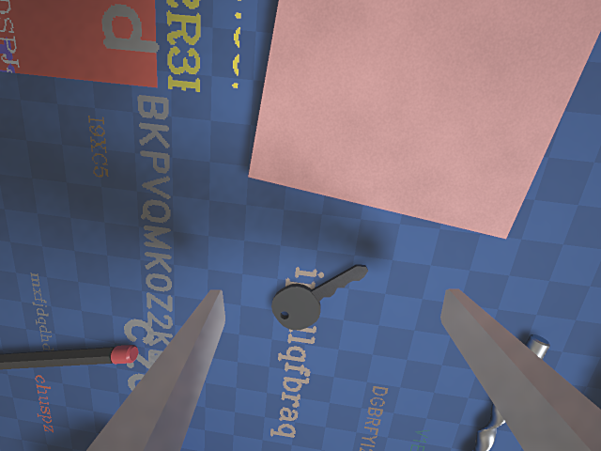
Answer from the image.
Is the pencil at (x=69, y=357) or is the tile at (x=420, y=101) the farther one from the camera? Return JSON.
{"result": "pencil"}
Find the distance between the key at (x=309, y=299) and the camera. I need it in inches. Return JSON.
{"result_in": 5.0}
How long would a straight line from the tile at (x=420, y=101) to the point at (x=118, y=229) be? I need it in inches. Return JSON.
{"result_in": 5.2}
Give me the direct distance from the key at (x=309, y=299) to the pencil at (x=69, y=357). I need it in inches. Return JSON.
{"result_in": 4.8}
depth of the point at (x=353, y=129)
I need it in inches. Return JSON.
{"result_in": 4.0}
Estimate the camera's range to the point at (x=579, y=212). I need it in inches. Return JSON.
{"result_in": 4.3}
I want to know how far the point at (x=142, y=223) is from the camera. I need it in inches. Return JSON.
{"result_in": 5.0}
